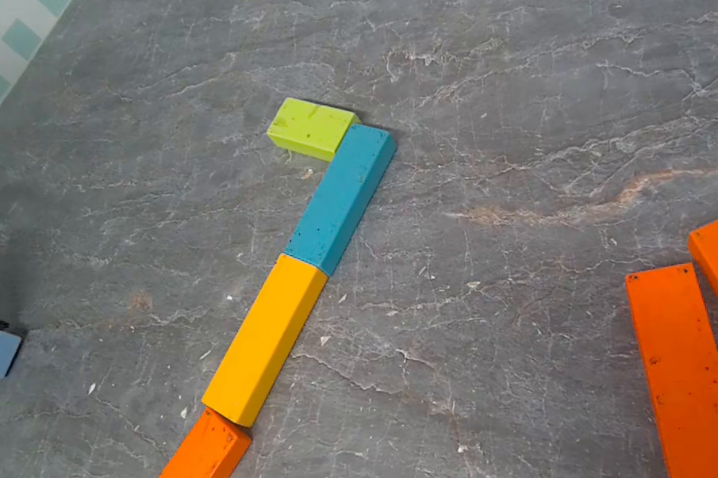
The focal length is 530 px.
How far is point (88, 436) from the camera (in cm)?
33.3
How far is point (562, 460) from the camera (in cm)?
24.1
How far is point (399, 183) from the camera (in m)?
0.33
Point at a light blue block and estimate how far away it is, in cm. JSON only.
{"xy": [332, 216], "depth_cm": 31.9}
